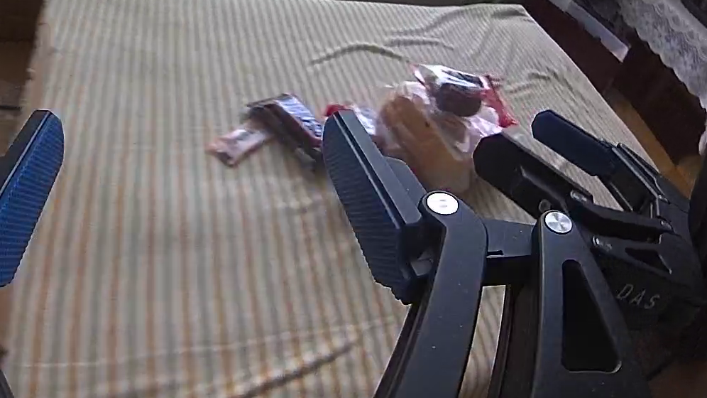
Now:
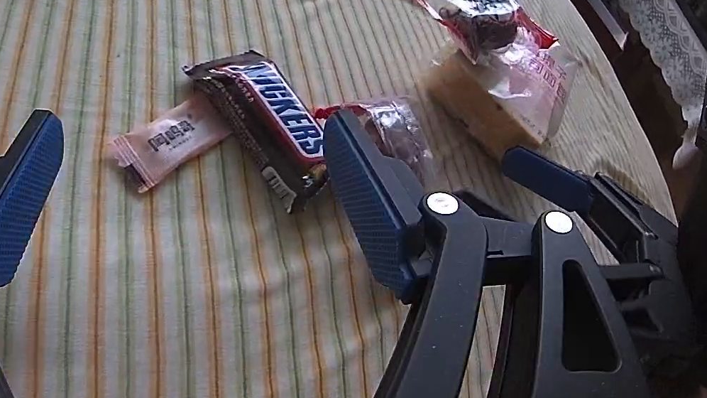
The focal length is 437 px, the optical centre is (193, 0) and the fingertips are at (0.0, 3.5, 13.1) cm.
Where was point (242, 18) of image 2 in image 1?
[276, 77]
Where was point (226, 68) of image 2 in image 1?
[269, 101]
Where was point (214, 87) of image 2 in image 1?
[263, 111]
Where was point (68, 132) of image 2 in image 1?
[187, 140]
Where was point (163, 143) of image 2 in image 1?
[239, 140]
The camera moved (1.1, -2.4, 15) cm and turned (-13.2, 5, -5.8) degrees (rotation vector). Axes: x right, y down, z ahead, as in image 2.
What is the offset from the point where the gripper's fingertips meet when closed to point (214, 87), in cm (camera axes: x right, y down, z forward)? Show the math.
Same point in image 1: (263, 111)
Lens distortion: small
With the camera's turn undone = (263, 111) rotated by (13.2, -5, 5.8) degrees = (217, 12)
Disparity in y = 12 − 87 = -75 px
Pixels from centre = 12 − 0 = 12 px
Depth = (focal length × move down − pixels from centre × move ahead) ÷ disparity = (437 × (-2.4) − 12 × 15) ÷ (-75) = (-1048.8 − 180) ÷ (-75) = -1228.8 ÷ (-75) = 16.4 cm
Right of the camera = (x − centre x) × depth ÷ focal length = (214 − 193) × 16.4 ÷ 437 = 0.8 cm
Down from the camera = (y − centre y) × depth ÷ focal length = (87 − 0) × 16.4 ÷ 437 = 3.3 cm
From the fingertips = (right, down, depth) − fingertips = (0.8, 3.3, 16.4) − (0.0, 3.5, 13.1) = (0.8, -0.2, 3.3) cm
Would closing now pinch that exact spot? no
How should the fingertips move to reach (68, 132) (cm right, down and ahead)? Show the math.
Same point in image 1: (187, 140)
Lens distortion: small
With the camera's turn undone = (187, 140) rotated by (13.2, -5, 5.8) degrees = (141, 32)
Disparity in y = 32 − 132 = -100 px
Pixels from centre = 32 − 0 = 32 px
Depth = (focal length × move down − pixels from centre × move ahead) ÷ disparity = (437 × (-2.4) − 32 × 15) ÷ (-100) = (-1048.8 − 480) ÷ (-100) = -1528.8 ÷ (-100) = 15.3 cm
Right of the camera ≈ -4.7 cm
Down from the camera ≈ 4.9 cm
From the fingertips = (right, down, depth) − fingertips = (-4.7, 4.9, 15.3) − (0.0, 3.5, 13.1) = (-4.7, 1.4, 2.2) cm
Would closing now pinch that exact spot? no
